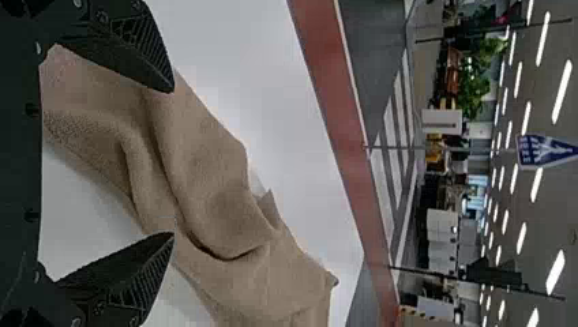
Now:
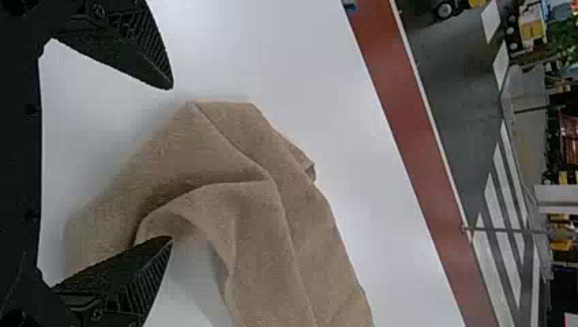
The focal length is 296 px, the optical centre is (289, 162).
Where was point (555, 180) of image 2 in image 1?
[437, 105]
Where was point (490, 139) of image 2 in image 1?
[393, 67]
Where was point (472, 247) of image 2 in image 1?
[369, 162]
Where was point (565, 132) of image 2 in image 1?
[450, 64]
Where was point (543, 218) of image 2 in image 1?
[424, 137]
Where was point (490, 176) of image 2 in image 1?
[389, 101]
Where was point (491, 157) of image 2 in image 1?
[392, 84]
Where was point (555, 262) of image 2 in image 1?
[427, 171]
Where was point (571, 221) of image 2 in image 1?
[443, 139]
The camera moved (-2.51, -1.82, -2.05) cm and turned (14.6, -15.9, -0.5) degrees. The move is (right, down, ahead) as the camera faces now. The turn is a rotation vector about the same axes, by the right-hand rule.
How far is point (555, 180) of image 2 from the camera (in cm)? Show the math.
Same point in image 1: (437, 105)
Lens distortion: small
Corrected for the turn = (437, 105) rotated by (-14.6, 15.9, 0.5) degrees = (556, 180)
Shift in x = 556 - 555 = 1 px, too small to triangulate
Estimated depth: about 756.5 cm
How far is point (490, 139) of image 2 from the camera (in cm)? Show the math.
Same point in image 1: (393, 67)
Lens distortion: small
Corrected for the turn = (393, 67) rotated by (-14.6, 15.9, 0.5) degrees = (490, 139)
Shift in x = 490 - 490 = 0 px, too small to triangulate
Estimated depth: about 458.6 cm
